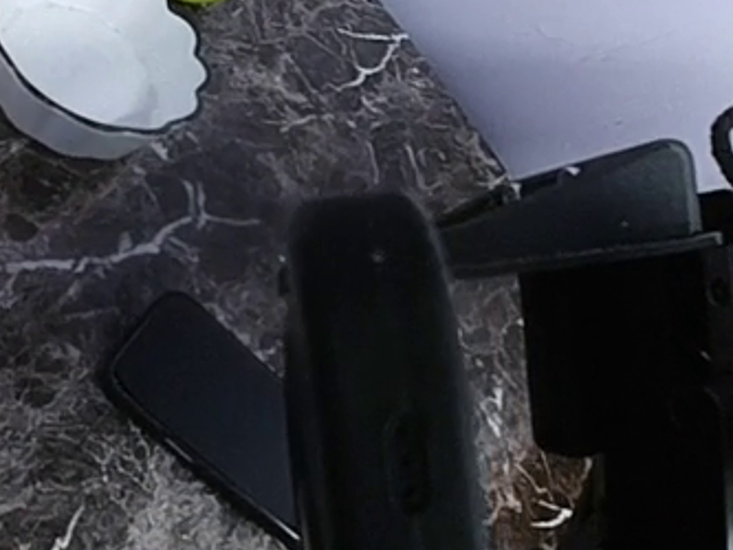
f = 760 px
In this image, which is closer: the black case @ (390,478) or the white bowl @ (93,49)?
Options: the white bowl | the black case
the black case
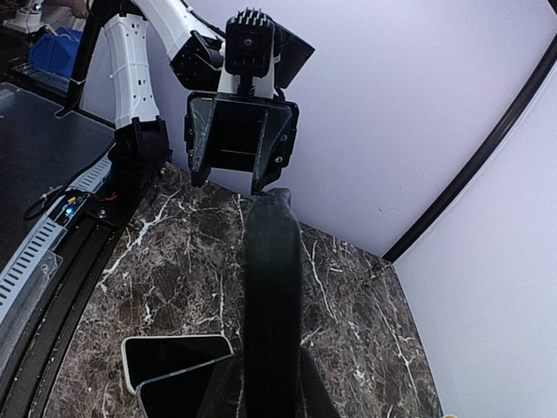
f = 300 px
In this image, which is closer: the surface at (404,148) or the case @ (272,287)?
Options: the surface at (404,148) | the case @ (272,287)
the case @ (272,287)
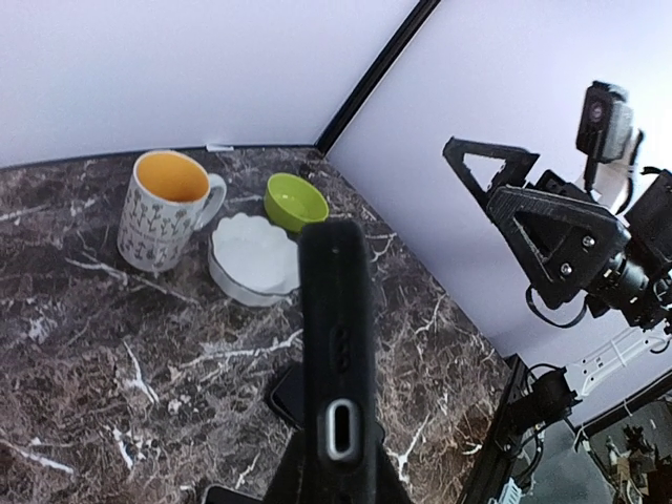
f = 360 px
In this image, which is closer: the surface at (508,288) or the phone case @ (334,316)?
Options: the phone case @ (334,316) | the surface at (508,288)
the phone case @ (334,316)
